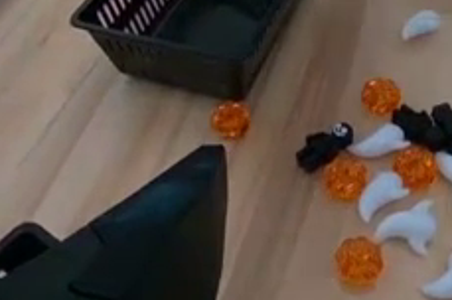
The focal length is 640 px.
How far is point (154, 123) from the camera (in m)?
0.381
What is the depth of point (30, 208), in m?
0.342
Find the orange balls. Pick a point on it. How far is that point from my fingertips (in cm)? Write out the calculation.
Where the fingertips would meet: pixel (362, 183), depth ≈ 11.0 cm
Orange balls: pixel (362, 259), depth ≈ 30.8 cm
Forward = object depth - fingertip depth = 30.8 - 11.0 = 19.8 cm
Right of the fingertips ≈ 1.9 cm
Down from the fingertips ≈ 7.2 cm
Total distance = √(forward² + right² + down²) = √(19.8² + 1.9² + 7.2²) = 21.2 cm
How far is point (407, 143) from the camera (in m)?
0.353
